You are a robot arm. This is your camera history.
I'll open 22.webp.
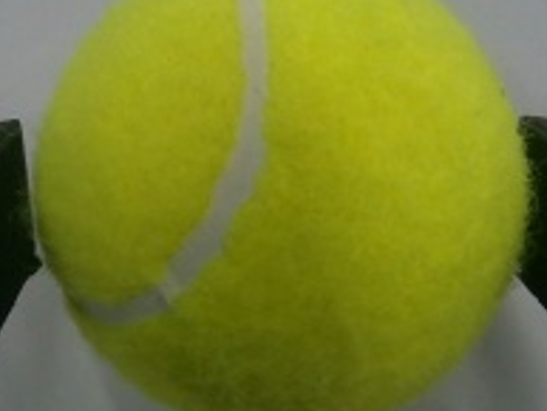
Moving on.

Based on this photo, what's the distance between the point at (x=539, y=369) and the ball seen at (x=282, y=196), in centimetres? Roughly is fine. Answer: 8 cm
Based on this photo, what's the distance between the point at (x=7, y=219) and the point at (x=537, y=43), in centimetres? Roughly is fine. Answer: 11 cm
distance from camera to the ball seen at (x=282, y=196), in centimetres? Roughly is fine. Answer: 7 cm
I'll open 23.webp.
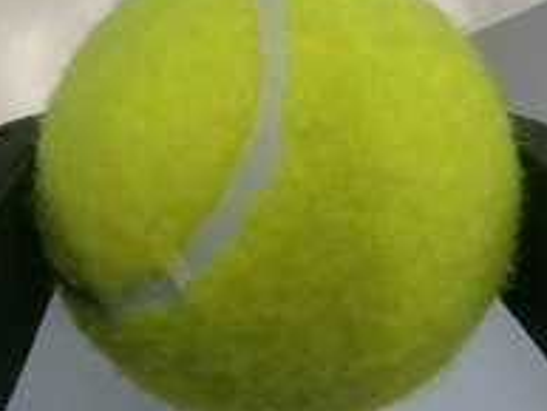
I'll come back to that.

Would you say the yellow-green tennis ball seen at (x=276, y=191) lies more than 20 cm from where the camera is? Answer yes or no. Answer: no
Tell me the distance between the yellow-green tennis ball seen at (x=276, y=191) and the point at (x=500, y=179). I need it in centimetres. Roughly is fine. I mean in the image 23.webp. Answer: 3 cm
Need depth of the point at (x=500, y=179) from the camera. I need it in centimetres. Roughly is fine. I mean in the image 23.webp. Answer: 8 cm
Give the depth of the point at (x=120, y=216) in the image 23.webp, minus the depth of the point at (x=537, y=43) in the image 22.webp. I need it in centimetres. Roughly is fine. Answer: -6 cm
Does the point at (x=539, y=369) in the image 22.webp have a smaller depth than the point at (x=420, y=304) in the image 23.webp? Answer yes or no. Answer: no
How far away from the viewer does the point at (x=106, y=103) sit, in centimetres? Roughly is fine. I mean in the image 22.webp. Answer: 7 cm
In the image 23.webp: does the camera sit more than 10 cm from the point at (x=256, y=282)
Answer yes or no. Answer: no
